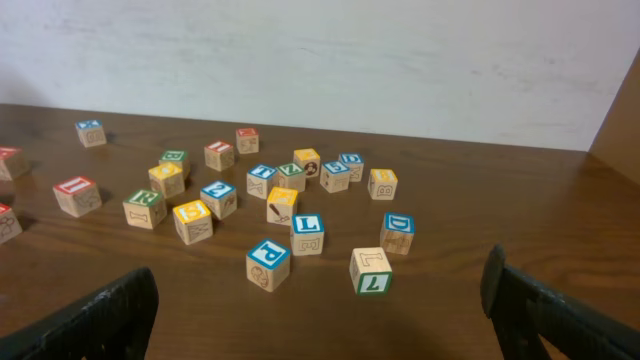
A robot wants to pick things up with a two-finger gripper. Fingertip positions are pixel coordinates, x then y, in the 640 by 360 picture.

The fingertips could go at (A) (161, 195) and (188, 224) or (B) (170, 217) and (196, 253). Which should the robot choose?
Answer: B

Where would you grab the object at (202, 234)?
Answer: [[168, 239], [218, 221]]

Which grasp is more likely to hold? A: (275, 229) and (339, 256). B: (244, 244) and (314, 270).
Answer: A

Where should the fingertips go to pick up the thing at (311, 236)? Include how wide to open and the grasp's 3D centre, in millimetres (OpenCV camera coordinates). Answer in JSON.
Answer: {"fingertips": [[280, 245], [330, 239]], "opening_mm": 54, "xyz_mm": [-12, 67, 342]}

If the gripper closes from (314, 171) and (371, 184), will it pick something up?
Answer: No

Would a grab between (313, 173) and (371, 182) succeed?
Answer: No

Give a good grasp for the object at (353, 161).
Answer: [[314, 182], [366, 173]]

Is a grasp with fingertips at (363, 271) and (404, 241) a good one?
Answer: No

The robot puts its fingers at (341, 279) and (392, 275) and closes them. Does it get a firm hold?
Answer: Yes

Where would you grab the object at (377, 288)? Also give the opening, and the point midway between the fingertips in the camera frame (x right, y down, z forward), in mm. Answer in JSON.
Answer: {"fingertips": [[341, 304], [390, 255]], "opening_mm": 84, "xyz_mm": [49, 94, 308]}

